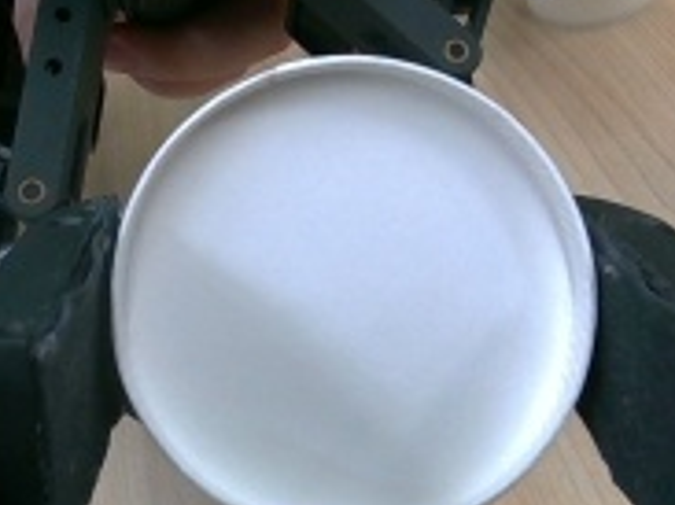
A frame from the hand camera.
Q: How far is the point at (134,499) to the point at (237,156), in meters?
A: Looks like 0.201 meters.
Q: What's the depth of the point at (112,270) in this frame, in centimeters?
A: I'd estimate 8.4 centimeters.
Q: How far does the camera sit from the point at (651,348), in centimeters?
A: The depth is 8.0 centimeters.
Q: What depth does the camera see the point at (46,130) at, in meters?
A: 0.139 meters, roughly.
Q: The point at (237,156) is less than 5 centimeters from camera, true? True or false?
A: false
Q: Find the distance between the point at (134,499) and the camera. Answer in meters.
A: I'd say 0.258 meters.
